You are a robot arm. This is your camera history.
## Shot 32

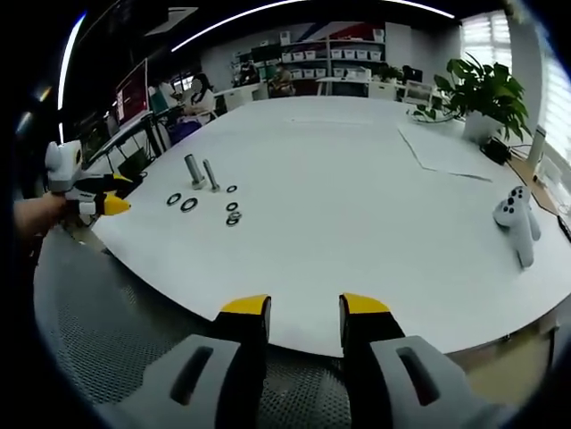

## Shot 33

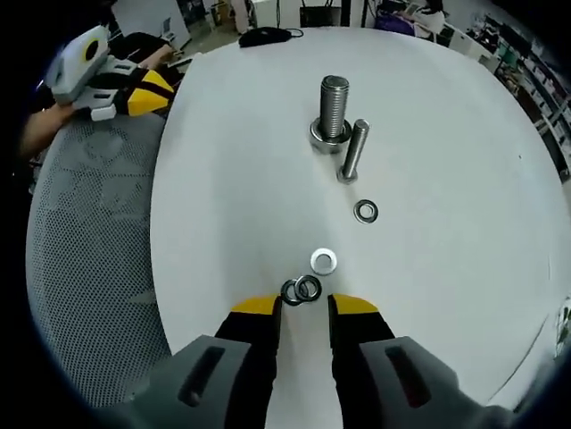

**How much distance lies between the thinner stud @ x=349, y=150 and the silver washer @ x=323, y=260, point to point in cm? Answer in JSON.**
{"result_cm": 7.9}

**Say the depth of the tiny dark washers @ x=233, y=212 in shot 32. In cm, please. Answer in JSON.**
{"result_cm": 26.4}

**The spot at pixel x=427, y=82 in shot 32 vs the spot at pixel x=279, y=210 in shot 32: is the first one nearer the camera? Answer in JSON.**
{"result": false}

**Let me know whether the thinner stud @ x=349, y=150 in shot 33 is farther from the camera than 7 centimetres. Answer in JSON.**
{"result": true}

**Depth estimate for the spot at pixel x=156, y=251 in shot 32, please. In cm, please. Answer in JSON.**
{"result_cm": 22.3}

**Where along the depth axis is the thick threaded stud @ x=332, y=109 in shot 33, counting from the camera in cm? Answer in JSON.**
{"result_cm": 11.7}

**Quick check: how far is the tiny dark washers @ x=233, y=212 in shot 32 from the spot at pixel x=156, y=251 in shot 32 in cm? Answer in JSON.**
{"result_cm": 14.0}

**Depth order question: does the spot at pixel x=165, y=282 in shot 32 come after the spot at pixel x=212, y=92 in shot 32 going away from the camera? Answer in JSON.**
{"result": false}

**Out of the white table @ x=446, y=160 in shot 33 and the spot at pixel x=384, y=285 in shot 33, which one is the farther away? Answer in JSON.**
{"result": "white table @ x=446, y=160 in shot 33"}

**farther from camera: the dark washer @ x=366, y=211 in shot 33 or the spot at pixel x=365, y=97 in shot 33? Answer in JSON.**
{"result": "spot at pixel x=365, y=97 in shot 33"}

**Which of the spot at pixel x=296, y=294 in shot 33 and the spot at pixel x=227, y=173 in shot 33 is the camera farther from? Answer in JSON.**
{"result": "spot at pixel x=227, y=173 in shot 33"}

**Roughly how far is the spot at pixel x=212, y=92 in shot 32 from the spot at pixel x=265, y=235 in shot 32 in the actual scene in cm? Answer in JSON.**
{"result_cm": 257.6}

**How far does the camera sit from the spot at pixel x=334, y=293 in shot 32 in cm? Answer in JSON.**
{"result_cm": 16.2}

